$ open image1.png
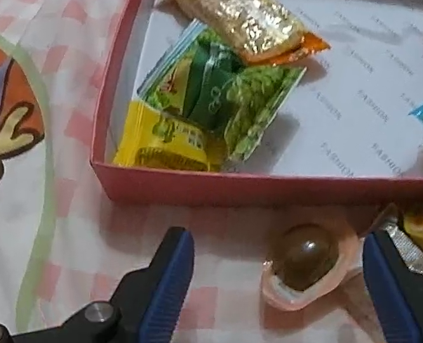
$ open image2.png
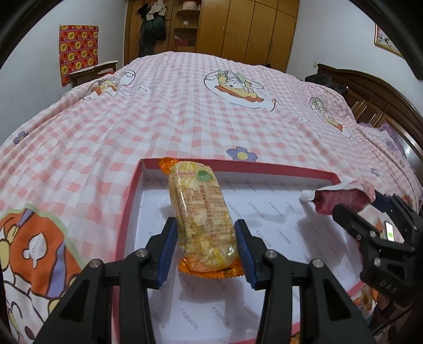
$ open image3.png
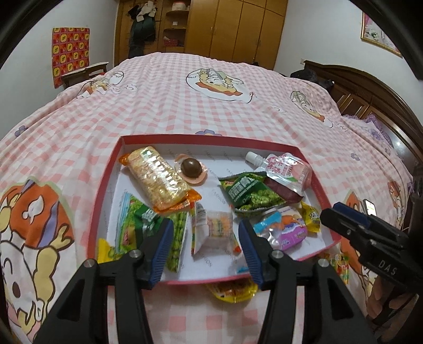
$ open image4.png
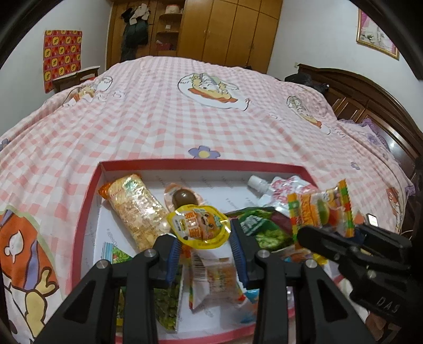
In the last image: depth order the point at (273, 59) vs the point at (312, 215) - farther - The point at (273, 59)
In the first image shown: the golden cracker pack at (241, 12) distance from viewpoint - 20 cm
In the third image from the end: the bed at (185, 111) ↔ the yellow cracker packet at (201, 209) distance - 28 cm
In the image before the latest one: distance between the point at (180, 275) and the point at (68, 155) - 25 cm
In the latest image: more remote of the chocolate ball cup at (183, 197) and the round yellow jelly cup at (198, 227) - The chocolate ball cup
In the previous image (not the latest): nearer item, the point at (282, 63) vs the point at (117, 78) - The point at (117, 78)
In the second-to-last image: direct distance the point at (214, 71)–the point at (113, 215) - 76 cm
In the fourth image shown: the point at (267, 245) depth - 13 cm
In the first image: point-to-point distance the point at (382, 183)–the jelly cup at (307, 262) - 4 cm
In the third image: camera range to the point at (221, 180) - 20 cm
